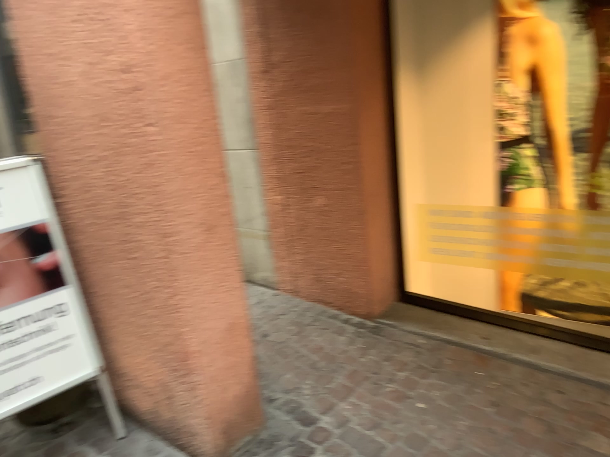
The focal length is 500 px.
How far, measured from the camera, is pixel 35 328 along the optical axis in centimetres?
189

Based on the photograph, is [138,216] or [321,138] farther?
[321,138]

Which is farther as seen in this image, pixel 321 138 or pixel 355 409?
pixel 321 138

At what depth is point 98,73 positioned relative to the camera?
1.52 m

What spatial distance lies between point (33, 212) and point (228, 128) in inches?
51.3

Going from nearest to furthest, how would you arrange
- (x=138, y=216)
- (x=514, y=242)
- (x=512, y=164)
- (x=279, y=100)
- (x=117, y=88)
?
(x=117, y=88)
(x=138, y=216)
(x=514, y=242)
(x=279, y=100)
(x=512, y=164)

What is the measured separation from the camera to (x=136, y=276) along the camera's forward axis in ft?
5.67

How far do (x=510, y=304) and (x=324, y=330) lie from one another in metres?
1.23

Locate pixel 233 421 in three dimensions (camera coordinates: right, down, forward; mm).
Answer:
(-257, 748, 1960)

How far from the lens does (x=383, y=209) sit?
10.7 feet

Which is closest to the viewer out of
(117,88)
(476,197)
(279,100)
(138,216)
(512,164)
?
(117,88)

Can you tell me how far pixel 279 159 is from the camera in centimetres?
276

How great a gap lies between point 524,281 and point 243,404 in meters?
2.00

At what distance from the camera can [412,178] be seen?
11.2 ft

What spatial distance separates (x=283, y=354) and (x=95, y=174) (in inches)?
51.3

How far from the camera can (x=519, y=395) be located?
211 centimetres

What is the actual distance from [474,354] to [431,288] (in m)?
1.15

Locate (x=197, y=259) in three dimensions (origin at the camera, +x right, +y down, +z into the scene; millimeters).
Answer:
(-356, 107, 1764)

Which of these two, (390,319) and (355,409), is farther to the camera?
(390,319)

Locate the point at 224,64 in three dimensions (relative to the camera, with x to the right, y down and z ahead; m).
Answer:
(-0.42, -0.92, 2.81)

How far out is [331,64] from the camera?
2.46 meters

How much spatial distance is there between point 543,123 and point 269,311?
187 cm

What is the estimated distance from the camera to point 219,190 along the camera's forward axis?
2951 millimetres
